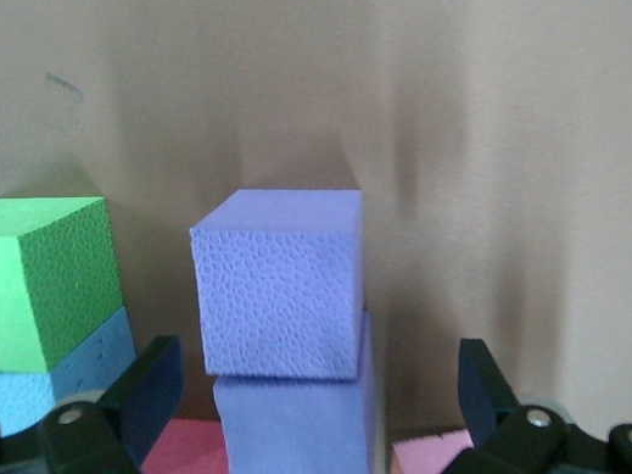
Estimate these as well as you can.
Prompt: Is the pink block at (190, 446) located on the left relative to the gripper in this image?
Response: Yes

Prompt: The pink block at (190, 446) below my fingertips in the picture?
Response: Yes

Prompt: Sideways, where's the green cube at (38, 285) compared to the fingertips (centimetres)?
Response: 11.7 to the left

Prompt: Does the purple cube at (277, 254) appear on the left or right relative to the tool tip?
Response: left

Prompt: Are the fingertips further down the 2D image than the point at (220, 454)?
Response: No

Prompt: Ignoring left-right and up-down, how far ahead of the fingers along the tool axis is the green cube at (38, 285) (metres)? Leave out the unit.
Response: 0.028

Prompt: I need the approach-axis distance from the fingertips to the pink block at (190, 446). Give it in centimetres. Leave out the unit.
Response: 7.5

